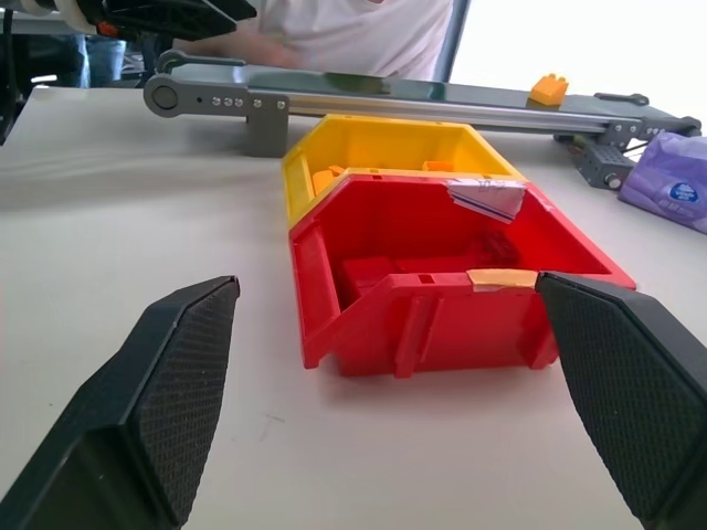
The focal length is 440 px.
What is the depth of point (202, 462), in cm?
7.5
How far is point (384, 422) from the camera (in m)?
0.229
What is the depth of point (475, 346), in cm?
24.8
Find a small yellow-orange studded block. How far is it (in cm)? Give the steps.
Pixel: (548, 91)
Edges: (536, 84), (565, 95)
Span in the image = sqrt((565 - 536)^2 + (95 - 84)^2) = 31 px
Physical span ≈ 3.9 cm
Distance from the camera = focal length * physical span / span in the image = 440 * 3.9 / 31 = 55.4 cm
